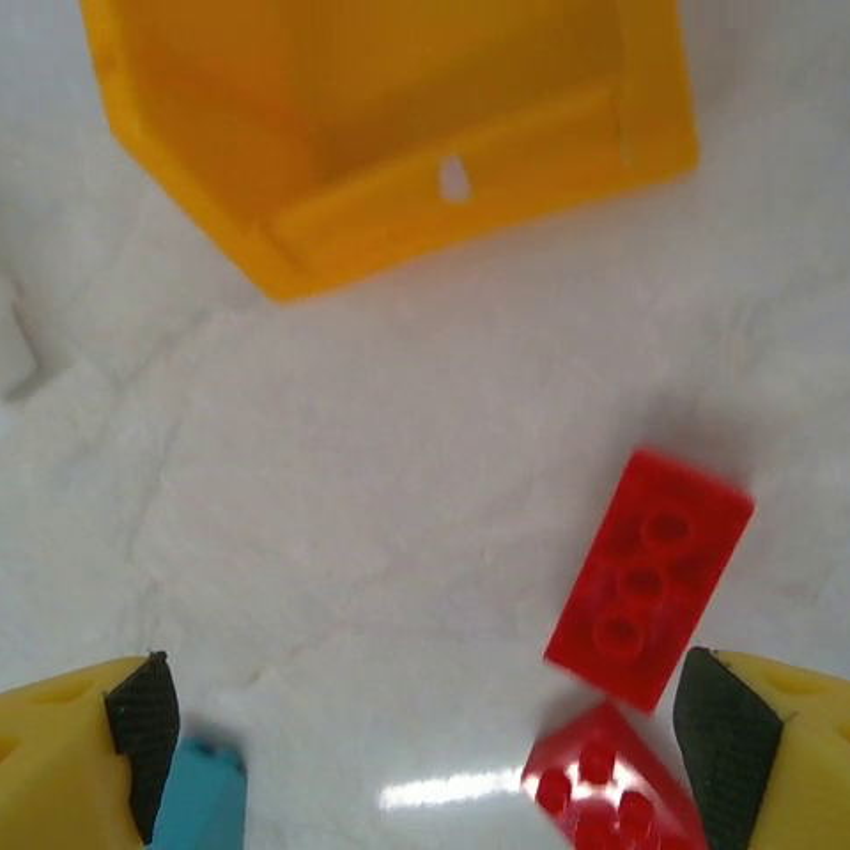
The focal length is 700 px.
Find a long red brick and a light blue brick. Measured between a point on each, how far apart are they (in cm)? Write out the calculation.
Long red brick: at (649, 579), depth ≈ 18.0 cm
Light blue brick: at (200, 797), depth ≈ 25.0 cm
Offset in the image plane ≈ 16.8 cm
Depth offset = 25.0 - 18.0 = 7.0 cm
Straight-line distance = sqrt(offset in the image plane^2 + depth offset^2) = sqrt(16.8^2 + 7.0^2) = 18.2 cm
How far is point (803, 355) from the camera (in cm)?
17.9
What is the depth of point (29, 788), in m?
0.060
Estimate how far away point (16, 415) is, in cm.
28.3
